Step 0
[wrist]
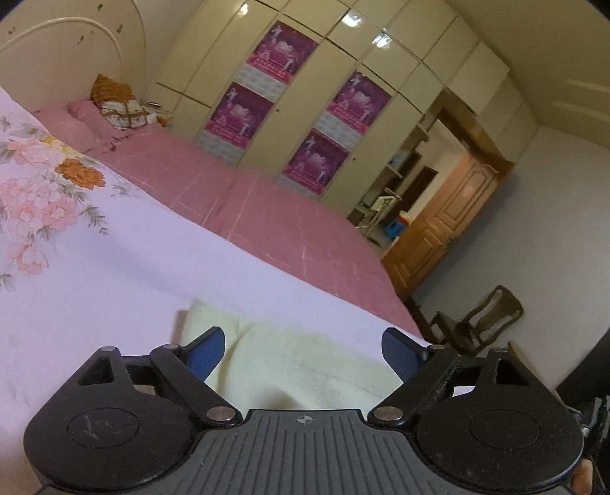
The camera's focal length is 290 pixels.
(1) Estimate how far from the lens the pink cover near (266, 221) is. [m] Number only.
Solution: 1.11
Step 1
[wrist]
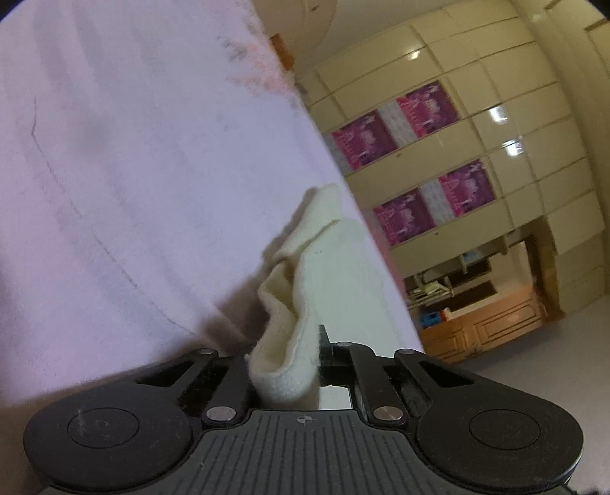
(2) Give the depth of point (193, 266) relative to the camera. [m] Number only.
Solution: 0.10
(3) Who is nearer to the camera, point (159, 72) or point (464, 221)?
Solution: point (159, 72)
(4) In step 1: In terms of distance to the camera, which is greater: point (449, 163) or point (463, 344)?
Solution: point (463, 344)
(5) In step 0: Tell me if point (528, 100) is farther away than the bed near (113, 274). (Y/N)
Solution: Y
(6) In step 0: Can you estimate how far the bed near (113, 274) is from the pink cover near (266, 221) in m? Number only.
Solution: 0.97
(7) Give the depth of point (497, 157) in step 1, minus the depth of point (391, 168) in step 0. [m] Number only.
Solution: -0.64
